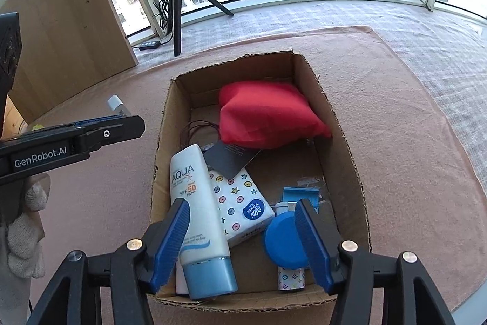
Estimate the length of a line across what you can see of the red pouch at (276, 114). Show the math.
Real span ~ 8.9 cm
Opposite edges: (219, 116), (315, 113)
Span in the image = sqrt((315 - 219)**2 + (116 - 113)**2) = 96 px
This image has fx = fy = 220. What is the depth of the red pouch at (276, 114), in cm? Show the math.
Depth = focal length * real span / span in the image = 220 * 8.9 / 96 = 20.4 cm
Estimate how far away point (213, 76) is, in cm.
26.8
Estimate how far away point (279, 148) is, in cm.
24.5
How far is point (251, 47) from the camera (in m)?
0.375
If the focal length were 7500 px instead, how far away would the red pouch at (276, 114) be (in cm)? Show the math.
Depth = focal length * real span / span in the image = 7500 * 8.9 / 96 = 695.3 cm
